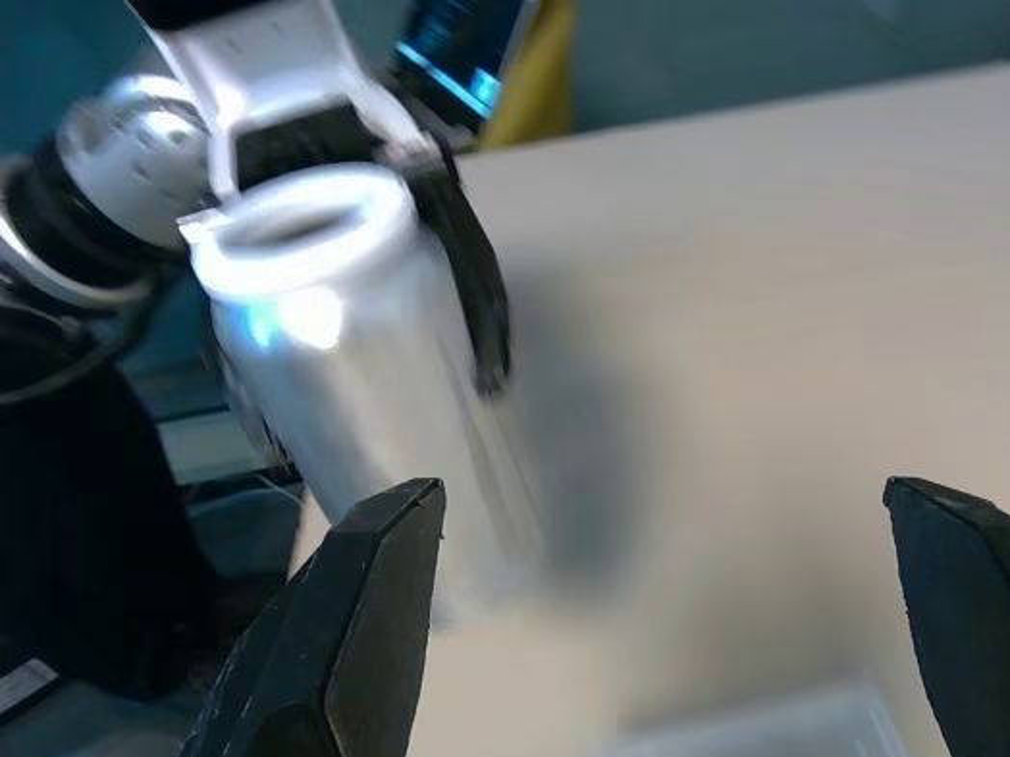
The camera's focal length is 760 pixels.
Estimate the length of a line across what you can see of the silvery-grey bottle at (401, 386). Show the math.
True span ≈ 5.0 cm
Opposite edges: (272, 431), (474, 362)
Span in the image = sqrt((474 - 272)^2 + (431 - 362)^2) = 213 px
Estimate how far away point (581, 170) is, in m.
0.687
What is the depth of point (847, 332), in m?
0.455
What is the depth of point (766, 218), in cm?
57.3
